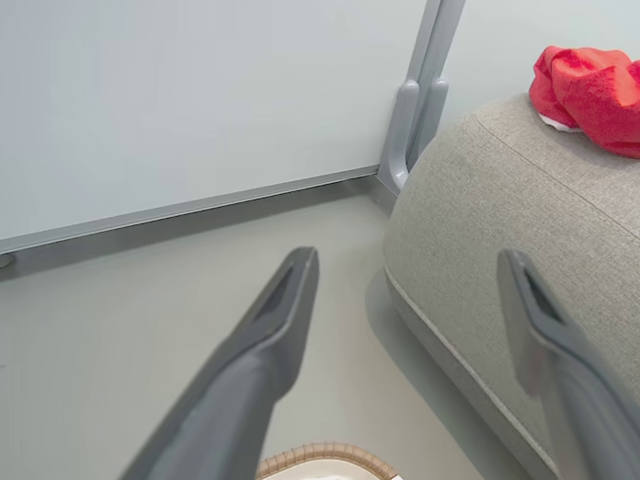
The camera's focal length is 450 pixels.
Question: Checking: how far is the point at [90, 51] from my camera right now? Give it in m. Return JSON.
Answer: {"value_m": 0.46}

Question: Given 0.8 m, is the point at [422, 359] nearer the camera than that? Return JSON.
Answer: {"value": true}

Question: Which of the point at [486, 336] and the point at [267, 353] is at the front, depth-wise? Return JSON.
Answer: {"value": "point at [267, 353]"}

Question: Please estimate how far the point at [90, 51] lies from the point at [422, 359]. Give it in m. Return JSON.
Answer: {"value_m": 0.51}

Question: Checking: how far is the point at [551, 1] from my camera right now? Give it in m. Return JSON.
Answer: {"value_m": 0.74}

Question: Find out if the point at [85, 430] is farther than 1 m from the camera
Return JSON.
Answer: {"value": false}

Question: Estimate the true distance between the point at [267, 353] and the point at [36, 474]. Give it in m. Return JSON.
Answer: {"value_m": 0.48}

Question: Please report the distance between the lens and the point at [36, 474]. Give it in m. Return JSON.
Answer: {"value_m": 0.44}

